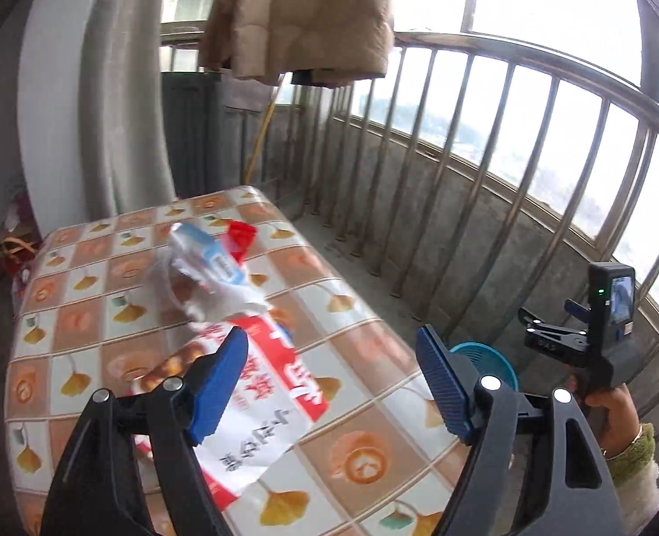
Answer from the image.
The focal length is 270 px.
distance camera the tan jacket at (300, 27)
0.60 metres
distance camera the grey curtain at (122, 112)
0.58 metres
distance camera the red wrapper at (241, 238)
0.41 metres
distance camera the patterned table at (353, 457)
0.22 metres
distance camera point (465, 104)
0.67 metres
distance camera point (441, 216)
0.99 metres
